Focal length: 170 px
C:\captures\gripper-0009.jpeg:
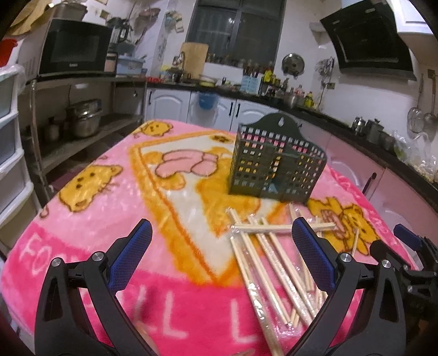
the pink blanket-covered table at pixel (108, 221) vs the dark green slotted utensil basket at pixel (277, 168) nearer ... pink blanket-covered table
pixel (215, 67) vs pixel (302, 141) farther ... pixel (215, 67)
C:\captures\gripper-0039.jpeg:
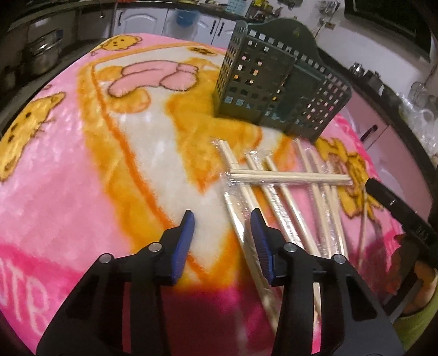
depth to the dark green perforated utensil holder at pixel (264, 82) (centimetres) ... 16.8
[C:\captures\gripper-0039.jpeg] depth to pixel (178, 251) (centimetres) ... 7.9
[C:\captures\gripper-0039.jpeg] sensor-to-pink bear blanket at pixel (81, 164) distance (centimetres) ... 11.1
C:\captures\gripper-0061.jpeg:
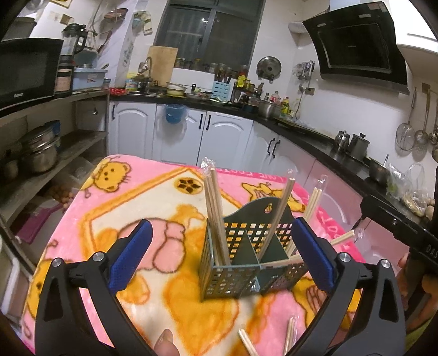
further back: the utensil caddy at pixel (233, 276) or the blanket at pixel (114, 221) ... blanket
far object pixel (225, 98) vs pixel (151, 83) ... pixel (225, 98)
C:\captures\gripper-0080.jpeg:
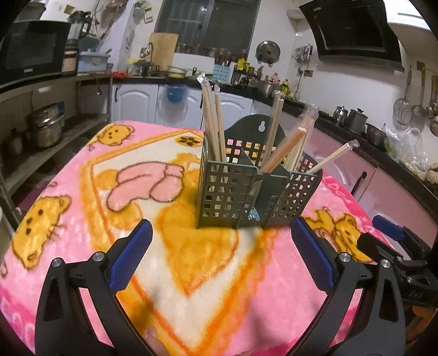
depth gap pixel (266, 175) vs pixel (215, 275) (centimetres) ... 2.9
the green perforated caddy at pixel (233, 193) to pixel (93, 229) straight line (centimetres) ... 20.7
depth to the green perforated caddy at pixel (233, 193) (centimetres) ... 21.9
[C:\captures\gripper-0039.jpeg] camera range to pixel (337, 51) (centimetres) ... 88.4
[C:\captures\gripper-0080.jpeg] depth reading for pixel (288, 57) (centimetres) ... 158.2
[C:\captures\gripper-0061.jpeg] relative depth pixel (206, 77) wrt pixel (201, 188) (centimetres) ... 111.3
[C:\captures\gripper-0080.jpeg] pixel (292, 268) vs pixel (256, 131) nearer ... pixel (292, 268)
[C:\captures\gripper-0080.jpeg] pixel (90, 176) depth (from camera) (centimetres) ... 27.8
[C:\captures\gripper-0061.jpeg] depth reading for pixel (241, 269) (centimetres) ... 18.6
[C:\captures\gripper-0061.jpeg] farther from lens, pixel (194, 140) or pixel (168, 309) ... pixel (194, 140)
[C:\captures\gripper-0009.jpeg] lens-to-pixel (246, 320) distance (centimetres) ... 12.4
